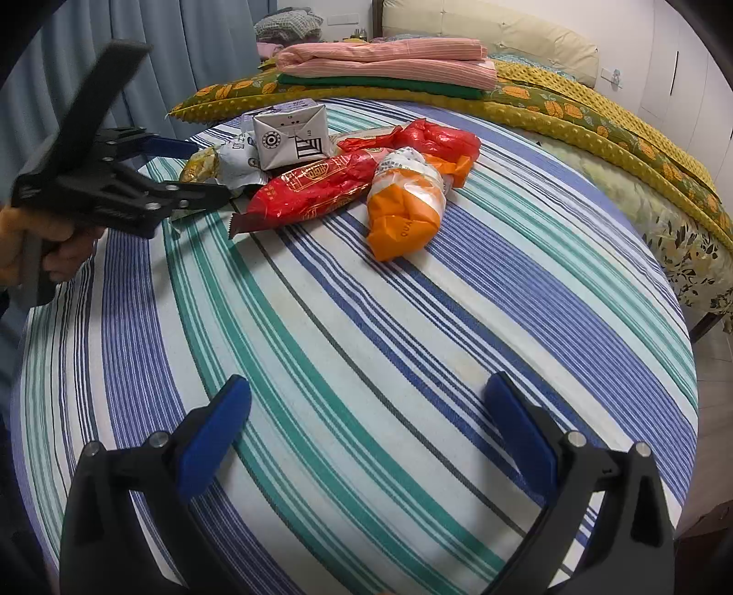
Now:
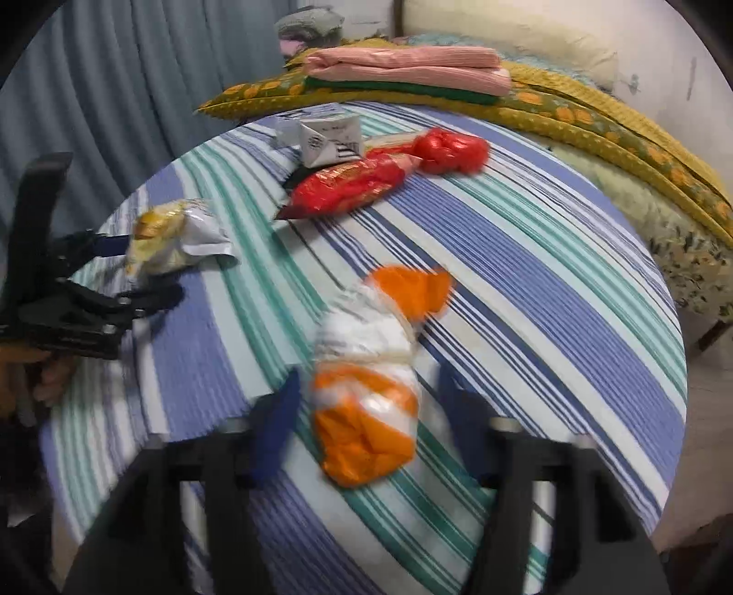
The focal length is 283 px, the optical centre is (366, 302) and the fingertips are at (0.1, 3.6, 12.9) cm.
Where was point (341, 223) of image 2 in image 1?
[310, 232]
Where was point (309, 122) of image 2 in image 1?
[264, 116]
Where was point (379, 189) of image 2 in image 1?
[354, 190]
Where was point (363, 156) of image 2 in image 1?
[333, 154]
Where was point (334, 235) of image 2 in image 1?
[302, 247]
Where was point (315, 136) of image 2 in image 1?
[271, 133]
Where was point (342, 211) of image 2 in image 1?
[312, 218]
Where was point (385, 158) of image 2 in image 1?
[361, 153]
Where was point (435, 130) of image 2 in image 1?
[417, 122]
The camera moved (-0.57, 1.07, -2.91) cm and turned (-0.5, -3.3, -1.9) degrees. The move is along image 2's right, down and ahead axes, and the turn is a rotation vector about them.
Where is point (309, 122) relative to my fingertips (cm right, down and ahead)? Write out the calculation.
Same point in image 1: (264, 116)
Lens distortion: too large to triangulate
Depth: about 17.3 cm
Right of the camera: about -4.2 cm
Down from the camera: about -13.2 cm
From the fingertips = (right, down, depth) - fingertips = (-4.2, -13.2, 17.3) - (0.1, 3.6, 12.9) = (-4.3, -16.8, 4.4) cm
Between the fingers? no
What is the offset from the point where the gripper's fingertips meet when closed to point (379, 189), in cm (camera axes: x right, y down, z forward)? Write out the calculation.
Same point in image 1: (354, 190)
Lens distortion: small
Corrected for the turn = (354, 190) rotated by (0.5, 3.3, 1.9) degrees = (374, 187)
Parallax in x = 374 - 379 = -5 px, too small to triangulate
Depth: about 20.4 cm
Right of the camera: about 0.9 cm
Down from the camera: about -8.7 cm
From the fingertips = (right, down, depth) - fingertips = (0.9, -8.7, 20.4) - (0.1, 3.6, 12.9) = (0.8, -12.3, 7.5) cm
Between the fingers? no
